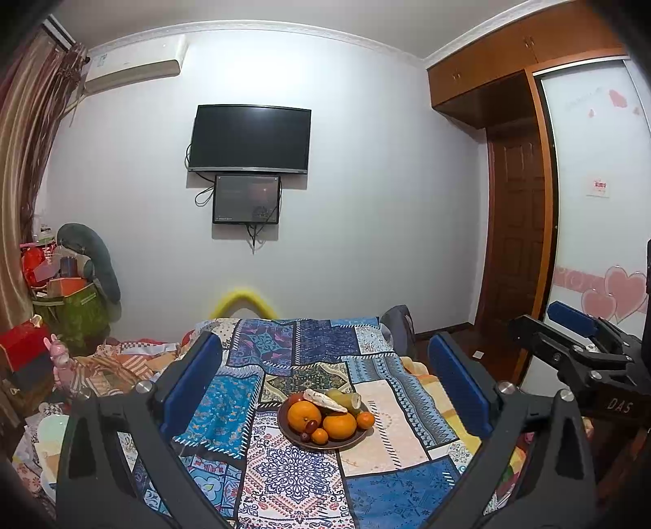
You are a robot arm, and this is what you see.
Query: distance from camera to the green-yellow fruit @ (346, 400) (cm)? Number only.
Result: 43.6
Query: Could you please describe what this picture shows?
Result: It shows a bowl of fruit on a patchwork-covered surface in a white-walled room, with two dark screens mounted on the wall and black robot gripper parts with blue pads in the foreground.
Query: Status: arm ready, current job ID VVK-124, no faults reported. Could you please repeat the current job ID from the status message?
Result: The current job ID is VVK-124.
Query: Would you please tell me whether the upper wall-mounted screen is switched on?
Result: No, it looks dark.
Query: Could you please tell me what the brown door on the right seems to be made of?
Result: It seems to be made of wood.
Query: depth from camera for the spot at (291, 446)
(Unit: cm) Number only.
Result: 38.0
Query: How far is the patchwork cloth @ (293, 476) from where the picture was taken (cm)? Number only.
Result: 30.5
